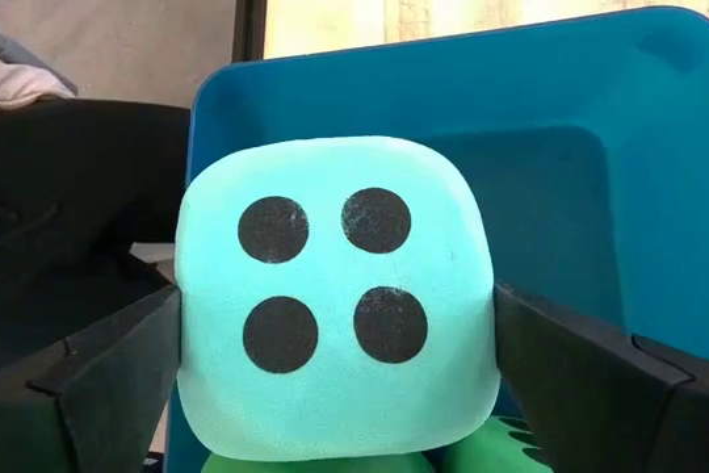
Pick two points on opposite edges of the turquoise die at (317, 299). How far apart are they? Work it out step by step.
Physical span ≈ 7.3 cm
Edges: (183, 308), (492, 288)
Span in the image = √((492 − 183)² + (308 − 288)²) = 310 px
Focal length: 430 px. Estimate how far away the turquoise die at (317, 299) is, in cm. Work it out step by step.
Distance from the camera = focal length × physical span / span in the image = 430 × 7.3 / 310 = 10.1 cm
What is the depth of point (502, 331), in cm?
9.8
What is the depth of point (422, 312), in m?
0.10
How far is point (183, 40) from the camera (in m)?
1.31
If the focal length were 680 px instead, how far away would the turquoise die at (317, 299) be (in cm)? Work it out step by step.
Distance from the camera = focal length × physical span / span in the image = 680 × 7.3 / 310 = 16.0 cm
